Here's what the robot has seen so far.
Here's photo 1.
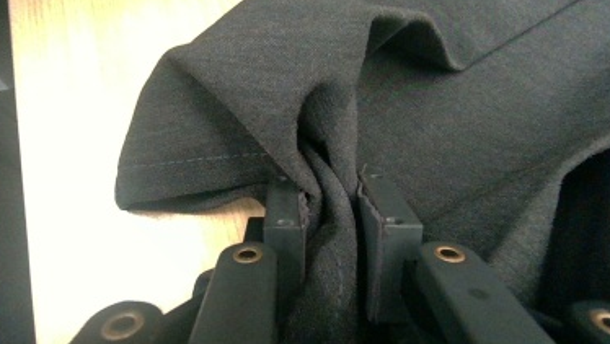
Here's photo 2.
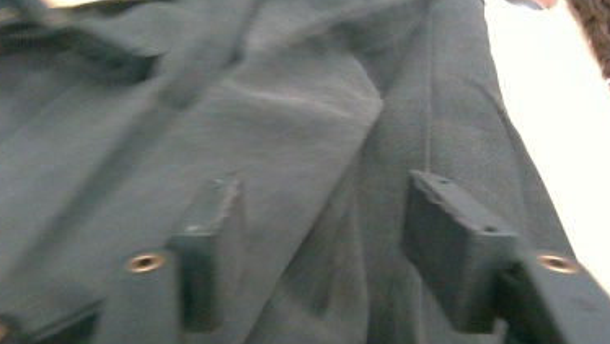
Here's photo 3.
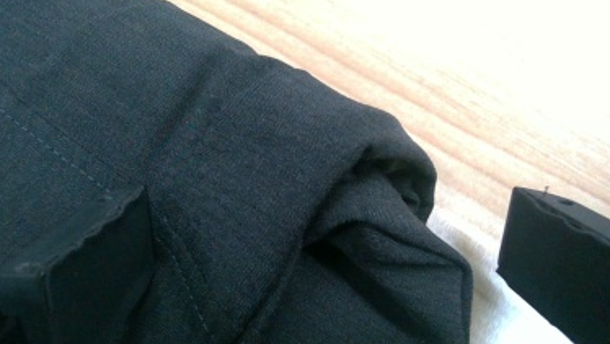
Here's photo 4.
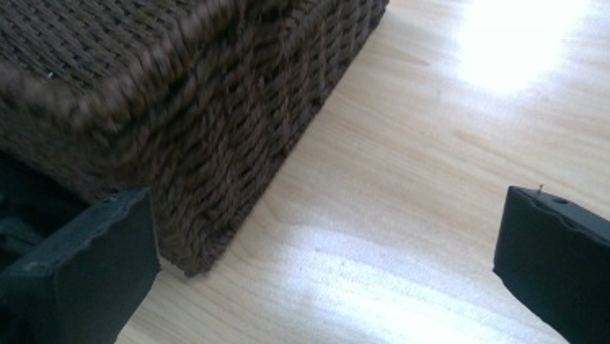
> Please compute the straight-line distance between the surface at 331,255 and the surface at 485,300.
7.9 centimeters
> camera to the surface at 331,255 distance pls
19.0 centimeters
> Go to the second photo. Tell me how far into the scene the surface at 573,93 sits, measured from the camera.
25.2 centimeters
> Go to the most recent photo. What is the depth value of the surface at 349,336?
16.9 centimeters
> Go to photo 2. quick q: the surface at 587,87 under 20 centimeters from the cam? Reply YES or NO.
NO
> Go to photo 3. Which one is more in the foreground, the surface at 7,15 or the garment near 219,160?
The garment near 219,160
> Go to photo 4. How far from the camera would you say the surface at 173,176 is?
12.5 centimeters
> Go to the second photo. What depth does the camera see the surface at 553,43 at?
28.0 centimeters
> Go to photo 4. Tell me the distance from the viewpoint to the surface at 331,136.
23.1 centimeters
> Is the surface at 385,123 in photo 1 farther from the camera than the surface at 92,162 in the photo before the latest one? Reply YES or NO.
YES
